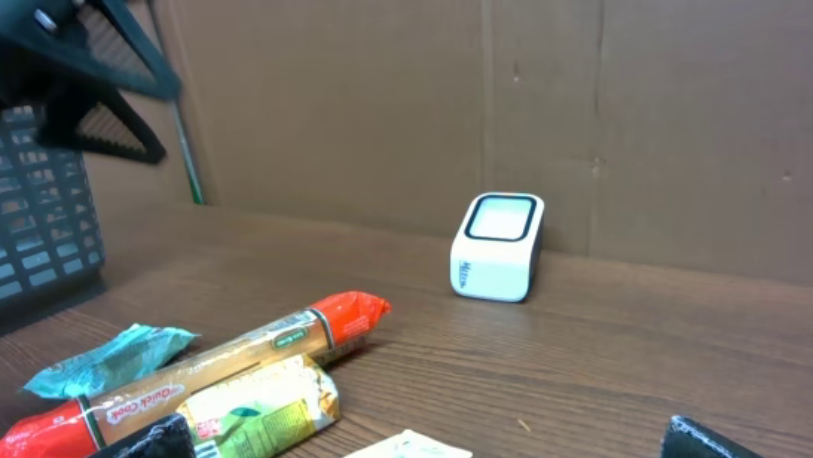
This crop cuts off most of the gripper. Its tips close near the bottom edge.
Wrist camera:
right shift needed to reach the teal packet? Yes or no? No
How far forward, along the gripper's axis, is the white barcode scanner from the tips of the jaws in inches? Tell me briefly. Looks like 16.1 inches.
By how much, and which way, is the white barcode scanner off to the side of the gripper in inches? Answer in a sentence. That's 2.9 inches to the right.
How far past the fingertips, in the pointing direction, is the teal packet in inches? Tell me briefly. 10.2 inches in the pointing direction.
